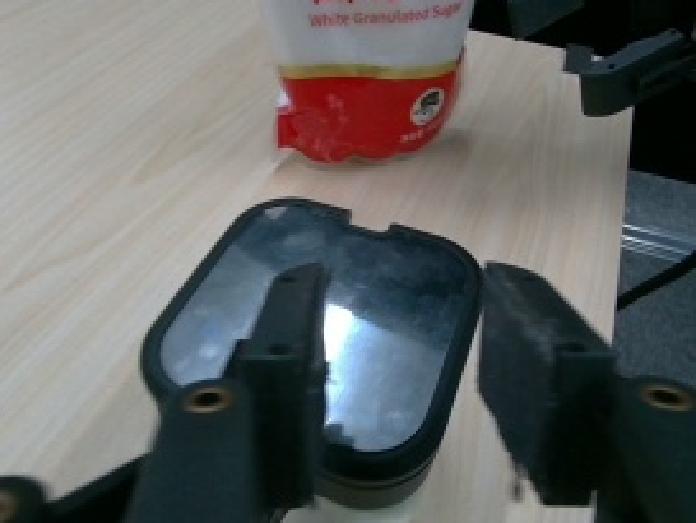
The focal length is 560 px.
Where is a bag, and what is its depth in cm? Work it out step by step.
Pixel: (370, 49)
Endpoints: (276, 62), (460, 62)
Size in pixels = 460 - 276 = 184 px
Actual size ≈ 9.3 cm
Depth = focal length · actual size / size in pixels = 560 · 9.3 / 184 = 28.3 cm
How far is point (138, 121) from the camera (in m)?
0.343
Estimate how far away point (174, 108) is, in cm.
35.3
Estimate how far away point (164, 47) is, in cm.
40.7
